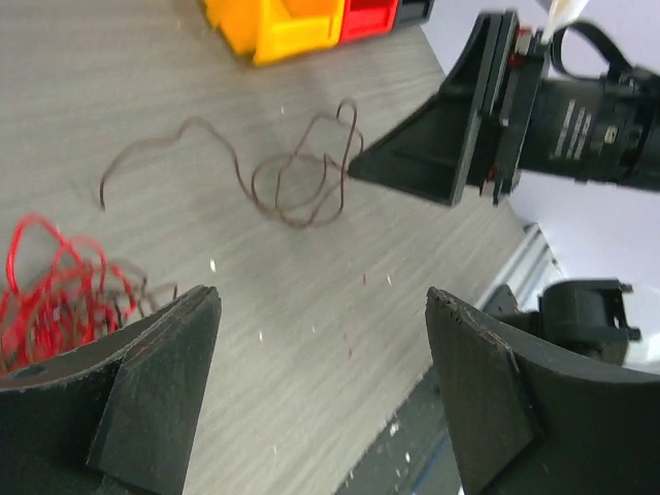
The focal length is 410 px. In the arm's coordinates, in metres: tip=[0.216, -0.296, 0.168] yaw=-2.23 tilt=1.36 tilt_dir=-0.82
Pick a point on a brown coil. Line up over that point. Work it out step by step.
Brown coil: at (142, 144)
Going straight down, the gripper lands at: (183, 356)
Offset right in the image ≈ -0.051 m
Offset up in the image ≈ 0.136 m
Image right, in the arm's axes = (cos(yaw), sin(yaw)) = (cos(-2.23), sin(-2.23)) = (-0.612, -0.790)
Image up, in the arm's axes = (-sin(yaw), cos(yaw)) = (0.790, -0.612)
Move = offset right × image right + offset up × image up = -0.051 × (-0.612, -0.790) + 0.136 × (0.790, -0.612) = (0.139, -0.043) m
Target = tip + move = (0.216, -0.296) + (0.139, -0.043) = (0.355, -0.339) m
Length of the move = √(0.139² + (-0.043)²) = 0.145 m
Already lined up (within 0.02 m)? 0.145 ≥ 0.02, so no
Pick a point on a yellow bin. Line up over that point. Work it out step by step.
Yellow bin: at (273, 30)
Going straight down, the gripper lands at: (183, 356)
Offset right in the image ≈ 0.018 m
Offset up in the image ≈ 0.257 m
Image right, in the arm's axes = (cos(yaw), sin(yaw)) = (cos(-2.23), sin(-2.23)) = (-0.612, -0.790)
Image up, in the arm's axes = (-sin(yaw), cos(yaw)) = (0.790, -0.612)
Move = offset right × image right + offset up × image up = 0.018 × (-0.612, -0.790) + 0.257 × (0.790, -0.612) = (0.192, -0.172) m
Target = tip + move = (0.216, -0.296) + (0.192, -0.172) = (0.408, -0.468) m
Length of the move = √(0.192² + (-0.172)²) = 0.258 m
Already lined up (within 0.02 m)? 0.258 ≥ 0.02, so no
